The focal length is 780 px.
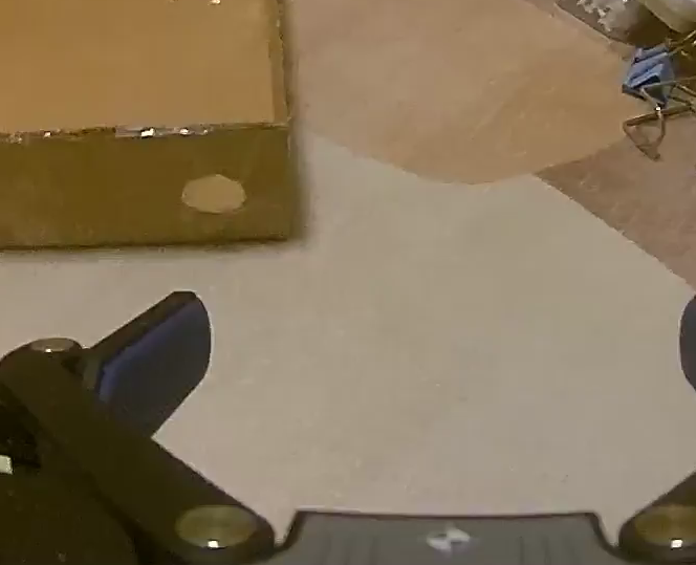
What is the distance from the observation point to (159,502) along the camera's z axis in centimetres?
7.1

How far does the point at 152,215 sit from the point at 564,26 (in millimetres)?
273

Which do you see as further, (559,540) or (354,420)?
(354,420)

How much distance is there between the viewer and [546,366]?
0.988ft

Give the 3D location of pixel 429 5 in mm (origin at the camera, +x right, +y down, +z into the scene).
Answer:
(47, -162, 437)

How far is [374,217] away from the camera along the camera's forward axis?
1.117 feet

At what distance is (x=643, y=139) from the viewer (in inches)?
14.97

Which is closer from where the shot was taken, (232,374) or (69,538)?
(69,538)

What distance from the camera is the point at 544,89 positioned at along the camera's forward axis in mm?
398

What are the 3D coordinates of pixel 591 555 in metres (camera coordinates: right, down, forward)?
(0.019, 0.024, 0.061)

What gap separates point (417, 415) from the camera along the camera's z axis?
0.288 meters

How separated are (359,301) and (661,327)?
128mm

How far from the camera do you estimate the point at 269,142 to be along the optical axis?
28.1 centimetres

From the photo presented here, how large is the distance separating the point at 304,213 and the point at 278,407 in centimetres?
9.3

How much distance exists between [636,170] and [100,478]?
1.130ft

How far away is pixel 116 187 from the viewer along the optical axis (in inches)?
11.43

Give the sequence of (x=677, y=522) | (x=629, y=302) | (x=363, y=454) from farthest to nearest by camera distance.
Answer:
(x=629, y=302)
(x=363, y=454)
(x=677, y=522)

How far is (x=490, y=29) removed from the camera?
427 millimetres

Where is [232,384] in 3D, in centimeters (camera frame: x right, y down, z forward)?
(-4.3, 3.9, 29.0)

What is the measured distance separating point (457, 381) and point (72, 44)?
0.269 metres

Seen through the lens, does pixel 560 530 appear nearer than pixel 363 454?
Yes

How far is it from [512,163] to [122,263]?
18.6 centimetres

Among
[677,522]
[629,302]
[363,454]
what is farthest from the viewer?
[629,302]
